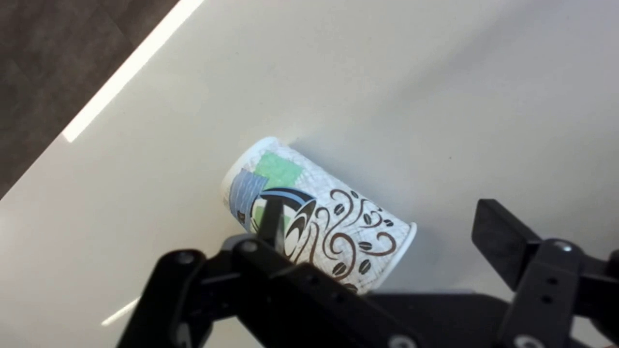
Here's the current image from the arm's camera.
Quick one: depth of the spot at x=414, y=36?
The depth is 9 in.

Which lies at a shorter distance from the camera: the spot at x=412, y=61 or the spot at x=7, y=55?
The spot at x=412, y=61 is closer.

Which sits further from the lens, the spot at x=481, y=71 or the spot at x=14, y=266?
It's the spot at x=14, y=266.

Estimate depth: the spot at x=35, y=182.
Around 14 in.

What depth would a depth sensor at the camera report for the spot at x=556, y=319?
Its depth is about 3 in.

